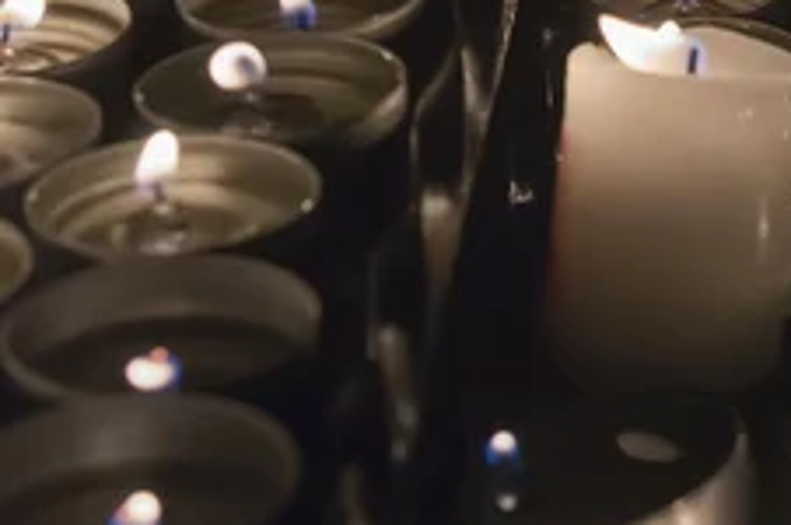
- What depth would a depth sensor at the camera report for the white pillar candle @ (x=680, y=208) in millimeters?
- 577 millimetres
